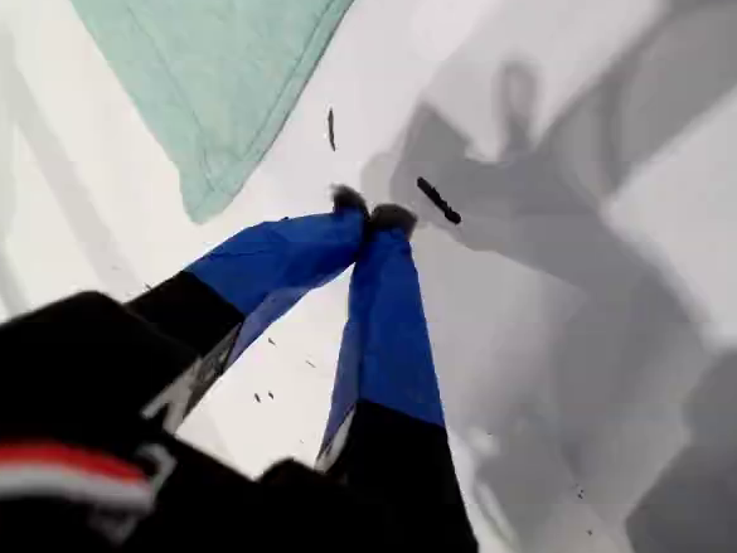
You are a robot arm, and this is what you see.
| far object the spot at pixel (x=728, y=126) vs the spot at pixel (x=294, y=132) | The spot at pixel (x=294, y=132) |
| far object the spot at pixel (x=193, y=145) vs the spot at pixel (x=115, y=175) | The spot at pixel (x=115, y=175) |
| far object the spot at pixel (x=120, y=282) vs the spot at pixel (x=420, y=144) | The spot at pixel (x=120, y=282) |
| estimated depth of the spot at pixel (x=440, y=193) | 192 millimeters |
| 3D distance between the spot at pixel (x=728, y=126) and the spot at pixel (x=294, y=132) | 140 millimeters |
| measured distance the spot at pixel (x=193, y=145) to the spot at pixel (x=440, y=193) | 127 millimeters |
